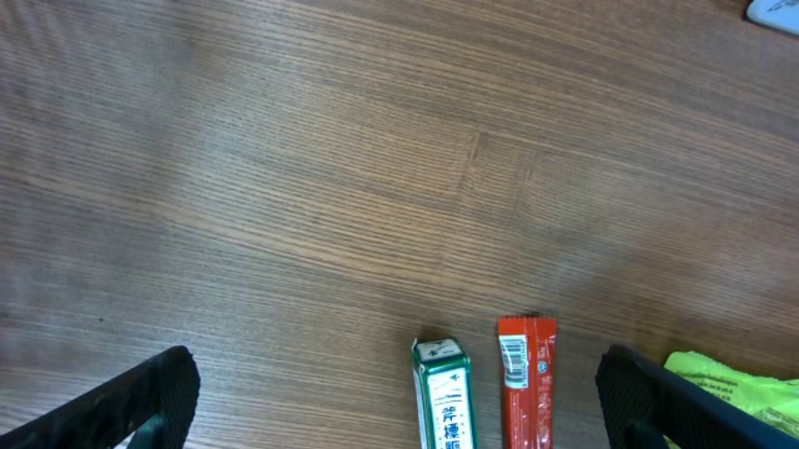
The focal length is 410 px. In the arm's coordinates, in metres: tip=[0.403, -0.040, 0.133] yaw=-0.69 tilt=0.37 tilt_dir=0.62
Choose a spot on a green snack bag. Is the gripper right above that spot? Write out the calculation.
Green snack bag: at (764, 397)
Spot straight below the gripper: (374, 259)
Offset right in the image: about 0.253 m
Offset up in the image: about -0.092 m
Image right, in the arm's axes = (cos(yaw), sin(yaw)) = (cos(-0.69), sin(-0.69)) = (0.771, -0.637)
Image up, in the arm's axes = (-sin(yaw), cos(yaw)) = (0.637, 0.771)
Move = offset right * image right + offset up * image up = 0.253 * (0.771, -0.637) + (-0.092) * (0.637, 0.771) = (0.136, -0.232) m
Goal = tip + move = (0.403, -0.040) + (0.136, -0.232) = (0.539, -0.272) m
Length of the move = sqrt(0.136^2 + (-0.232)^2) = 0.269 m
Lined up (within 0.02 m)? 0.269 >= 0.02, so no
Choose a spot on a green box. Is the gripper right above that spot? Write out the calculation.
Green box: at (442, 363)
Spot straight below the gripper: (374, 259)
Offset right in the image: about 0.036 m
Offset up in the image: about -0.055 m
Image right, in the arm's axes = (cos(yaw), sin(yaw)) = (cos(-0.69), sin(-0.69)) = (0.771, -0.637)
Image up, in the arm's axes = (-sin(yaw), cos(yaw)) = (0.637, 0.771)
Move = offset right * image right + offset up * image up = 0.036 * (0.771, -0.637) + (-0.055) * (0.637, 0.771) = (-0.007, -0.065) m
Goal = tip + move = (0.403, -0.040) + (-0.007, -0.065) = (0.396, -0.105) m
Length of the move = sqrt((-0.007)^2 + (-0.065)^2) = 0.065 m
Lined up (within 0.02 m)? 0.065 >= 0.02, so no
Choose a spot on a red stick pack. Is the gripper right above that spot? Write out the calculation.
Red stick pack: at (526, 332)
Spot straight below the gripper: (374, 259)
Offset right in the image: about 0.092 m
Offset up in the image: about -0.046 m
Image right, in the arm's axes = (cos(yaw), sin(yaw)) = (cos(-0.69), sin(-0.69)) = (0.771, -0.637)
Image up, in the arm's axes = (-sin(yaw), cos(yaw)) = (0.637, 0.771)
Move = offset right * image right + offset up * image up = 0.092 * (0.771, -0.637) + (-0.046) * (0.637, 0.771) = (0.042, -0.094) m
Goal = tip + move = (0.403, -0.040) + (0.042, -0.094) = (0.445, -0.134) m
Length of the move = sqrt(0.042^2 + (-0.094)^2) = 0.103 m
Lined up (within 0.02 m)? 0.103 >= 0.02, so no
